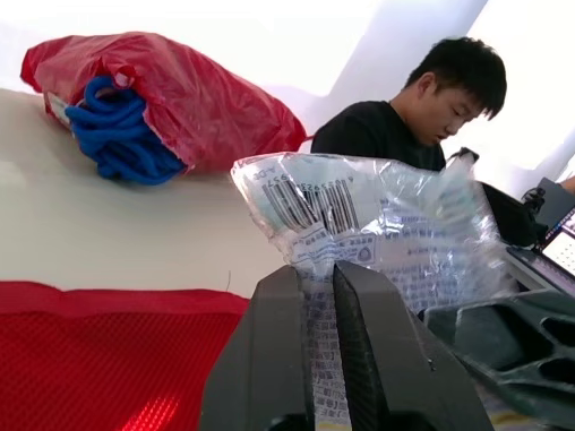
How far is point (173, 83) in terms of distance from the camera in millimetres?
466

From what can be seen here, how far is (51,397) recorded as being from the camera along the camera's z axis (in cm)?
20.7

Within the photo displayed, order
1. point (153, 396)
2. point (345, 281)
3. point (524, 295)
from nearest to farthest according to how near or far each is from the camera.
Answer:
point (345, 281), point (524, 295), point (153, 396)

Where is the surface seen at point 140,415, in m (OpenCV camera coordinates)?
(-0.076, 0.104, 0.223)

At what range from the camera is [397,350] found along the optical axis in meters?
0.065

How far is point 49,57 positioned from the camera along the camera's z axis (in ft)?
1.635

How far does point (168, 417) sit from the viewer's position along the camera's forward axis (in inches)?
9.01

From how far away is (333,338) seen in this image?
0.096 m

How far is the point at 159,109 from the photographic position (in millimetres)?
433

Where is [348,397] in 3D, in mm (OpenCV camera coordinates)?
(10, 31, 75)

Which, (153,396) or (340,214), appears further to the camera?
(153,396)

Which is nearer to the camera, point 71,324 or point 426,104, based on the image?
point 71,324

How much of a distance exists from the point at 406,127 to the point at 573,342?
1033 millimetres

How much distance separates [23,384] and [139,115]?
0.902 feet

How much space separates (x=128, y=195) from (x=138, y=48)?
14.9cm

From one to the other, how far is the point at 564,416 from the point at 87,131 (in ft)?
1.375

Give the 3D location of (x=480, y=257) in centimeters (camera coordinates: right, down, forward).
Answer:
(5.7, 1.2, 13.1)

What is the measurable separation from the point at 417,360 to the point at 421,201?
0.067 metres

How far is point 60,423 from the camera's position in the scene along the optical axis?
19.9 centimetres

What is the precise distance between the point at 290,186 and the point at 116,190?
1.226 feet

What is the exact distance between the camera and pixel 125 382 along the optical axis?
0.236 meters

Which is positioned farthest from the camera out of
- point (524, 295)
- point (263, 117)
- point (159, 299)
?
point (263, 117)

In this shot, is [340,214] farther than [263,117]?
No
